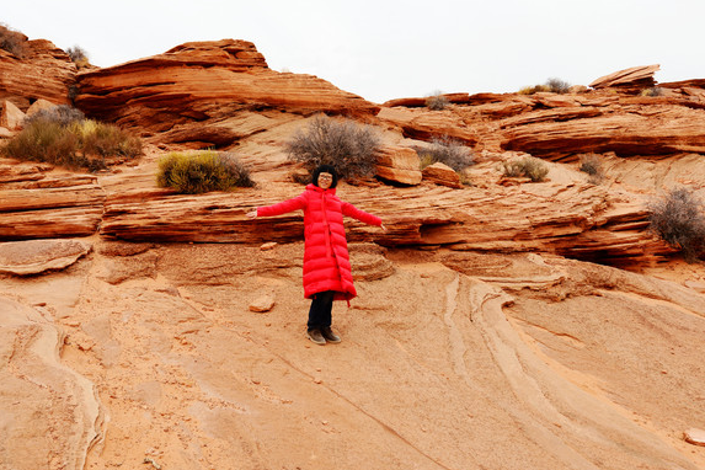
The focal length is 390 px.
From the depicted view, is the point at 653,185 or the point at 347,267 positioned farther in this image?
the point at 653,185

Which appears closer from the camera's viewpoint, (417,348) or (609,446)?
(609,446)

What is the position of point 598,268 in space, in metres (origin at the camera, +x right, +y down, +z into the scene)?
(4.30, 0.57, 7.53)

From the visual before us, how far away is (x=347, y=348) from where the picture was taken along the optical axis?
457 centimetres

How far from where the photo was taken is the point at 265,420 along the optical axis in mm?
3177

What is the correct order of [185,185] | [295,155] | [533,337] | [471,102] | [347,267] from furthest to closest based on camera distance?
[471,102] → [295,155] → [185,185] → [533,337] → [347,267]

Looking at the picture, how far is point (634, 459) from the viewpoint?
11.6 ft

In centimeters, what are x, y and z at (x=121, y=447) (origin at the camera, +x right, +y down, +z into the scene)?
(-159, 144, 258)

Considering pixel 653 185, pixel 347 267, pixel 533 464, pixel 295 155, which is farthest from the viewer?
pixel 653 185

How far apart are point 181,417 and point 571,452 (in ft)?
10.2

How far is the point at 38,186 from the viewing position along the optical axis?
667 cm

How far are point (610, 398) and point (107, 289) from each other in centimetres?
610

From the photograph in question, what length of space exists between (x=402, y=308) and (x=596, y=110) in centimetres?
1606

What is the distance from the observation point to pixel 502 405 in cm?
395

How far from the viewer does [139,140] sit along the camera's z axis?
34.7ft

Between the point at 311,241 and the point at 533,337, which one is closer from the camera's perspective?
the point at 311,241

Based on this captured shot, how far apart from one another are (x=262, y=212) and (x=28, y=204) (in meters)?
4.79

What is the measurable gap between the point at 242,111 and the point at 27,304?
398 inches

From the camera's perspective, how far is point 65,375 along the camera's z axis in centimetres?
311

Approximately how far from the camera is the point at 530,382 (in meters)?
4.41

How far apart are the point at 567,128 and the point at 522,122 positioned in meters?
2.13

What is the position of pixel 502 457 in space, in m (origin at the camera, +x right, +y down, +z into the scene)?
(1.12, 1.69, 3.25)

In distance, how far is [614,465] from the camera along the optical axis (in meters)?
3.40
